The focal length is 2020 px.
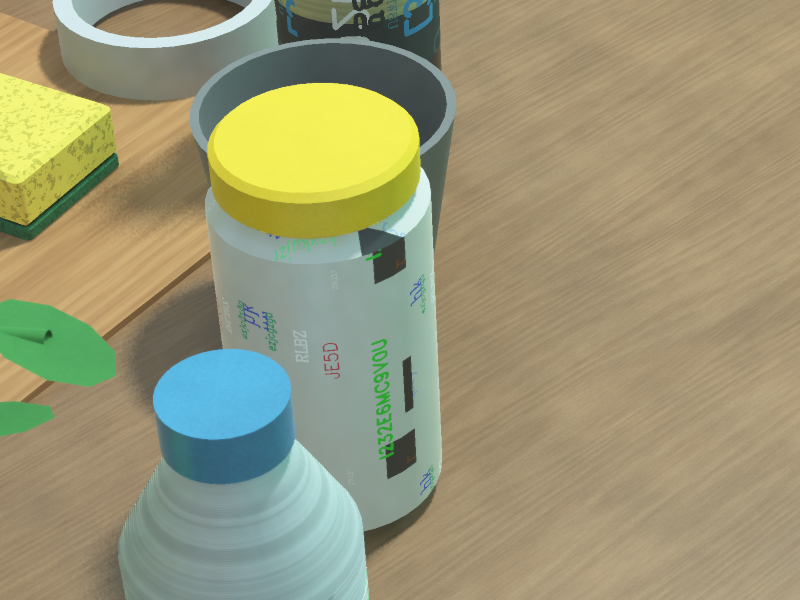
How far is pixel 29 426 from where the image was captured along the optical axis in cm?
39.9

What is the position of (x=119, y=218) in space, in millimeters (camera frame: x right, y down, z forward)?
(-102, -30, 736)

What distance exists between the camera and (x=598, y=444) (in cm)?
63.3

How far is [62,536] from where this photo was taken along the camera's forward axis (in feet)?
2.01

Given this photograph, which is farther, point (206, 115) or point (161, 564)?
point (206, 115)

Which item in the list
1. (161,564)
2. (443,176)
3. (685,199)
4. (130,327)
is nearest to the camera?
(161,564)

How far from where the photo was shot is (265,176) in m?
0.53

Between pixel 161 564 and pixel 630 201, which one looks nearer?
pixel 161 564

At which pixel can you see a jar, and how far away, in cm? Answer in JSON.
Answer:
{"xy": [334, 279], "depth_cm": 54.0}

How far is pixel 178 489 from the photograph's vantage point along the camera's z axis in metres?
0.44

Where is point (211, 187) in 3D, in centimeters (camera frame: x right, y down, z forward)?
(-5.2, -3.1, 55.3)

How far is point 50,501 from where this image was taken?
62.4 centimetres

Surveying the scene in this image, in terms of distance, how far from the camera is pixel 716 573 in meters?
0.59

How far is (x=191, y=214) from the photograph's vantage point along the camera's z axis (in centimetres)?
73.6

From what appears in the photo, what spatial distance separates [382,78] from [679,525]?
7.10 inches

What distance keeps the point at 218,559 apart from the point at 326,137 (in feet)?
0.49

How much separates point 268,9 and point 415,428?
27.3 centimetres

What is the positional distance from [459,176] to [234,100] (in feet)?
0.39
